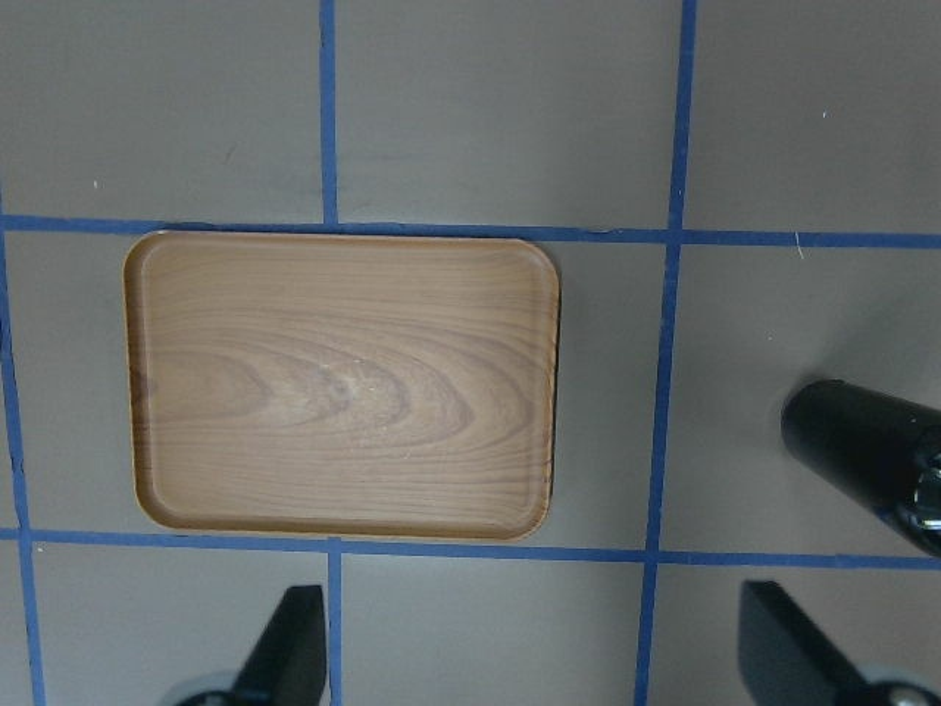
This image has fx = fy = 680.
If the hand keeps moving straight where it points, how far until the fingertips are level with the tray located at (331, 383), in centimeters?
Roughly 34.5 centimeters
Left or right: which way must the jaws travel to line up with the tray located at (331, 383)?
Left
